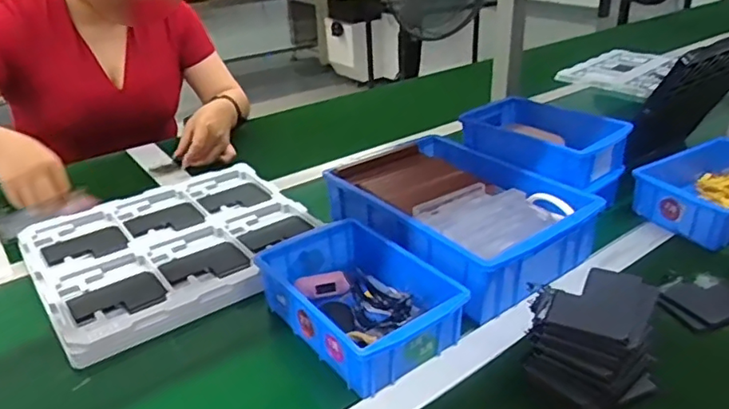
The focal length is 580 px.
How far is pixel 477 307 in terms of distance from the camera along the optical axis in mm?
602

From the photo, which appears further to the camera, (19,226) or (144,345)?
(19,226)

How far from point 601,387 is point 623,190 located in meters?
0.413

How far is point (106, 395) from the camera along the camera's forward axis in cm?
56.2

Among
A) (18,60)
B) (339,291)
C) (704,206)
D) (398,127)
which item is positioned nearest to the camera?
(339,291)

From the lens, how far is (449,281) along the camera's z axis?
0.573 metres

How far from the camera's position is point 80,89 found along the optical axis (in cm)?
105.8

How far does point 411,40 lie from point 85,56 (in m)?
0.938

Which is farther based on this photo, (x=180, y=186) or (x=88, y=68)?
(x=88, y=68)

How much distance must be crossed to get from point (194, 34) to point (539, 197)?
0.797 m

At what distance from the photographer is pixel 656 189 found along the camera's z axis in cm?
76.6

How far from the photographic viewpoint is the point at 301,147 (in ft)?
4.703

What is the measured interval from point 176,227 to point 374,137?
70.9cm

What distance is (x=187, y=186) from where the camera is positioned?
85.1 centimetres

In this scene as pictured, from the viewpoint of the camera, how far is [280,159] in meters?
1.451

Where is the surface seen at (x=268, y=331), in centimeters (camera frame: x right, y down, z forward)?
(-10.4, 13.8, 63.1)

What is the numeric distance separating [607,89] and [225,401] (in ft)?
4.028

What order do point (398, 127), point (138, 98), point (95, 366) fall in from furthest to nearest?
point (398, 127) > point (138, 98) > point (95, 366)

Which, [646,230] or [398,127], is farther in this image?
[398,127]

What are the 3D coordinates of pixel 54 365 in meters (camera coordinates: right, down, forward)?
(-0.297, 0.155, 0.567)

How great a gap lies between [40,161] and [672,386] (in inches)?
31.09

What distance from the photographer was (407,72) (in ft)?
6.041

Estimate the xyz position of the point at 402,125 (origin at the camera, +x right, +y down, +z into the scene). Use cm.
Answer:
(8.9, -18.6, 134.6)
